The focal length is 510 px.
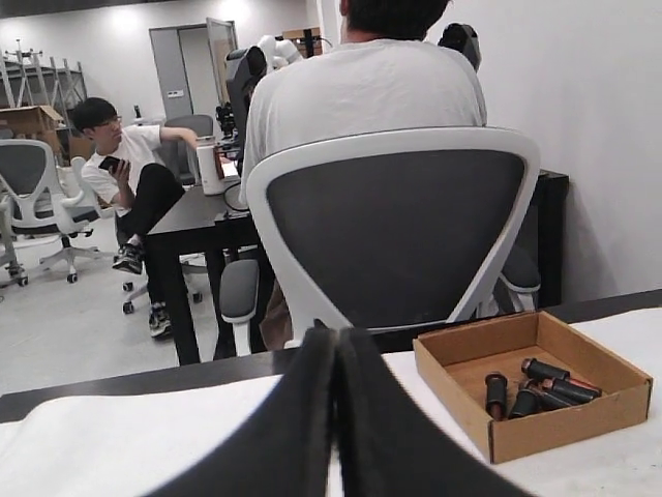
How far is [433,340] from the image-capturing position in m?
0.547

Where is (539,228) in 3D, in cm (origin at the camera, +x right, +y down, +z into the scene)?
(61.6, 0.5, 152.4)

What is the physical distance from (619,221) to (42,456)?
1.277 metres

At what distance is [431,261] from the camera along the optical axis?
86.0cm

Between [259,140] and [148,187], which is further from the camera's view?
[148,187]

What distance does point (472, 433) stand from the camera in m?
0.423

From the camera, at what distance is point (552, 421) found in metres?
0.407

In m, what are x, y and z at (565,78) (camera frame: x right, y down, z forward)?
(0.623, -0.396, 1.376)

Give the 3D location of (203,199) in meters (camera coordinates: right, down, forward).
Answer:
(-0.453, -0.096, 1.802)

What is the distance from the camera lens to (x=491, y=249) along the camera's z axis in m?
0.878

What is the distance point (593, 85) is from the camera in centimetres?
126.9

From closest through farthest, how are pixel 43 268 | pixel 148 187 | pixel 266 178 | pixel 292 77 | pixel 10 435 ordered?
1. pixel 10 435
2. pixel 266 178
3. pixel 292 77
4. pixel 148 187
5. pixel 43 268

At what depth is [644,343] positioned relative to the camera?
1.812ft

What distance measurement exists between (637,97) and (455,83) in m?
0.470

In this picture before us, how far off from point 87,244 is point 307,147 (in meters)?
3.661

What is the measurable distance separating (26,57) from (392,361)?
5414 millimetres

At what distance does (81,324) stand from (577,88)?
2.440 metres

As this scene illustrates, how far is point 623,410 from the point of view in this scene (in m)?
0.422

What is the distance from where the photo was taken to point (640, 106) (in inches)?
44.40

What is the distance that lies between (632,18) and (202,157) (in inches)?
52.74

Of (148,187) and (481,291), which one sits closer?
(481,291)

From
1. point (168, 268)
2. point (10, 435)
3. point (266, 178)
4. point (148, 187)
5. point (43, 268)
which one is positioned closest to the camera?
point (10, 435)

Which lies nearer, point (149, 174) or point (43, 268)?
point (149, 174)
